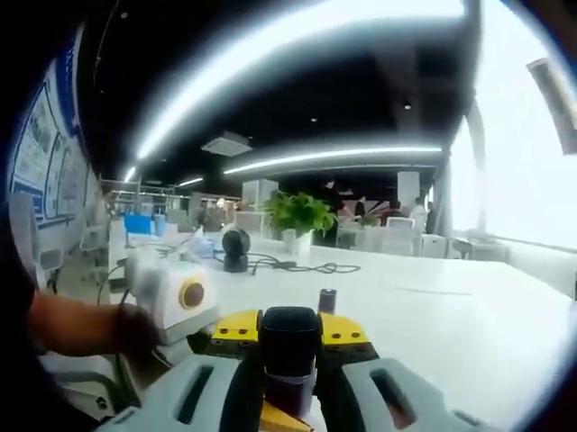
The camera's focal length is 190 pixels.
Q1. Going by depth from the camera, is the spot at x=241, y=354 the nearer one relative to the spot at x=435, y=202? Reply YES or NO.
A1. YES.

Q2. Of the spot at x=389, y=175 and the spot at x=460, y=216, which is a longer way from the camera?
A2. I think the spot at x=389, y=175.

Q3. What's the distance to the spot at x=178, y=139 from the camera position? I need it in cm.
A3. 322 cm or so.

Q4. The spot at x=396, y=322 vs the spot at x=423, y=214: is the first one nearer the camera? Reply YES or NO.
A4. YES.

